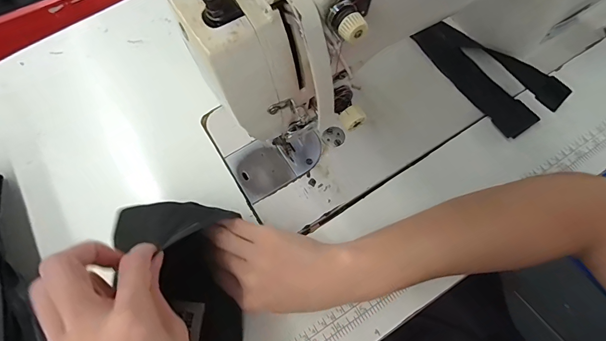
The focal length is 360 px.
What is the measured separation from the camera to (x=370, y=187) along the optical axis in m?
0.37

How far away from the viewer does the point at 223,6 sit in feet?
0.59

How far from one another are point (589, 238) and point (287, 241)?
216mm

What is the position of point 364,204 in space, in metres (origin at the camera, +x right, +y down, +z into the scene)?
(0.062, 0.034, 0.360)

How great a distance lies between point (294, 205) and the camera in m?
0.37

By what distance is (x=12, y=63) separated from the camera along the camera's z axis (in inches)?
18.83

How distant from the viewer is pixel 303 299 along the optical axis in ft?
0.95

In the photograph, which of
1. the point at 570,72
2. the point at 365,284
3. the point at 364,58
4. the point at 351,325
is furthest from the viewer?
the point at 570,72

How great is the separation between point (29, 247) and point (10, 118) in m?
0.18

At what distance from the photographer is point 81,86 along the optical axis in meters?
0.46

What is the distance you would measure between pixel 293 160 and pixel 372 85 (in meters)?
0.13

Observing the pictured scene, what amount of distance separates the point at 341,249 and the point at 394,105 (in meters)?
0.20

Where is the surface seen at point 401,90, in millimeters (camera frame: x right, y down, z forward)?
(114, -93, 416)

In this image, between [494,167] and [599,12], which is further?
[599,12]

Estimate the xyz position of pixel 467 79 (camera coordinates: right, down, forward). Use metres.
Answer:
(0.188, -0.105, 0.409)

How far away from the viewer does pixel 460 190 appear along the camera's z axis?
1.205ft

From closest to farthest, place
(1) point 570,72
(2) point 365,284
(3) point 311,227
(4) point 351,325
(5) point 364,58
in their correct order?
(5) point 364,58 → (2) point 365,284 → (4) point 351,325 → (3) point 311,227 → (1) point 570,72

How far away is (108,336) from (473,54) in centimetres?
43.8

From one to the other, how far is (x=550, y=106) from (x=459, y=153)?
11.6 centimetres

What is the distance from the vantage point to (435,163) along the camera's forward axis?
0.38m

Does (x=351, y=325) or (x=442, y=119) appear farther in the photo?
(x=442, y=119)

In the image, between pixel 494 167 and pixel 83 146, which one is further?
pixel 83 146

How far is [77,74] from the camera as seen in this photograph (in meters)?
0.46
